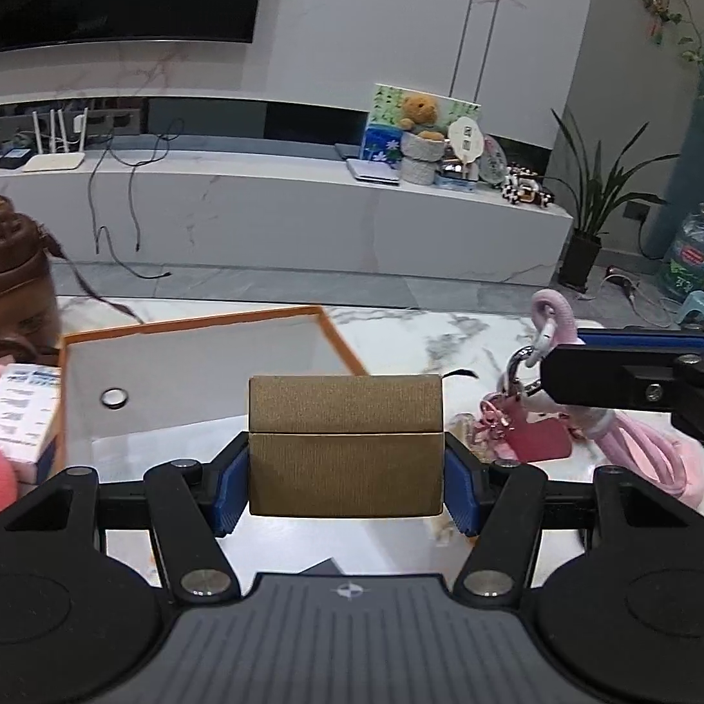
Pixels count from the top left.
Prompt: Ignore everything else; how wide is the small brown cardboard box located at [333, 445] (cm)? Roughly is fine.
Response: ~5 centimetres

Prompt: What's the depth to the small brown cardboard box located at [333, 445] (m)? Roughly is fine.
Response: ~0.13 metres

